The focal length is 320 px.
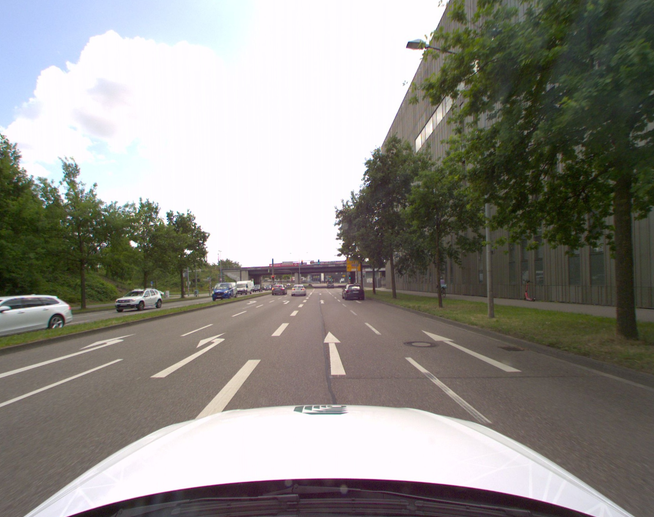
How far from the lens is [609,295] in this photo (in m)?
14.8

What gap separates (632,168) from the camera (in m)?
5.89

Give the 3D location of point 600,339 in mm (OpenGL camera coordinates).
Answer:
(5432, -1621, -6494)

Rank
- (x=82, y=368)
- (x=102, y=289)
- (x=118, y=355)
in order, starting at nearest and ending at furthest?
(x=82, y=368), (x=118, y=355), (x=102, y=289)

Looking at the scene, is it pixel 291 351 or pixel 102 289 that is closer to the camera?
pixel 291 351

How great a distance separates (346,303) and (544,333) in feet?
54.8

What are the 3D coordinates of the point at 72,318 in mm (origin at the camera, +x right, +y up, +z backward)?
(-10266, -2377, -12417)

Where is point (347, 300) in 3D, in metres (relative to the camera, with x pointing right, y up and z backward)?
(1.71, -3.74, -28.12)

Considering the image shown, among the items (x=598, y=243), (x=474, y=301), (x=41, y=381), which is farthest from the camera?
(x=474, y=301)

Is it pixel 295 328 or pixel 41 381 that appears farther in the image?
pixel 295 328

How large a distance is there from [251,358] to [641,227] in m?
16.2

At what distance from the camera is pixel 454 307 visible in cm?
1625

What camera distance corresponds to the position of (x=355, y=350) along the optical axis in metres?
7.10

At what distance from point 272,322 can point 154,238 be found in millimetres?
27626

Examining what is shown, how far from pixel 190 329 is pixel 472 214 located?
13.0 metres

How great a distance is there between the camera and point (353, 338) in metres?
8.82

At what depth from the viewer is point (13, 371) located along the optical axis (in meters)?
5.48

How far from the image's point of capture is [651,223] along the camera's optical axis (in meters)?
13.0

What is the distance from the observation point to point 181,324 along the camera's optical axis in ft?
40.5

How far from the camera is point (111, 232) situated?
2709cm

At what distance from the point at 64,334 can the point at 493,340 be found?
11967mm

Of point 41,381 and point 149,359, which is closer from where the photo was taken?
point 41,381

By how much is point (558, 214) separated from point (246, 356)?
959 cm
